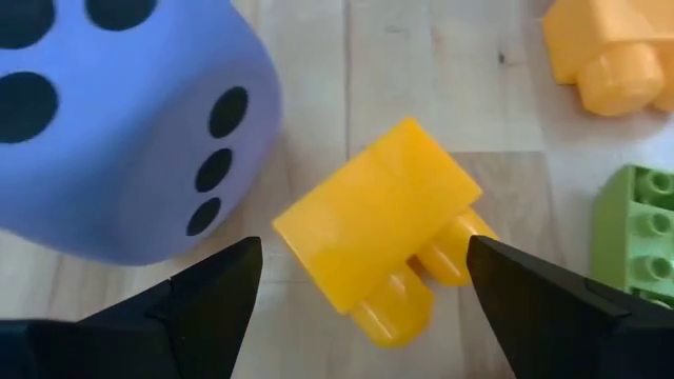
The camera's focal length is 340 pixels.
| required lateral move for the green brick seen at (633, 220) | right |
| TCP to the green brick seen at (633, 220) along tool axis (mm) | 17 |
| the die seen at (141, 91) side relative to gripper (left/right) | left |
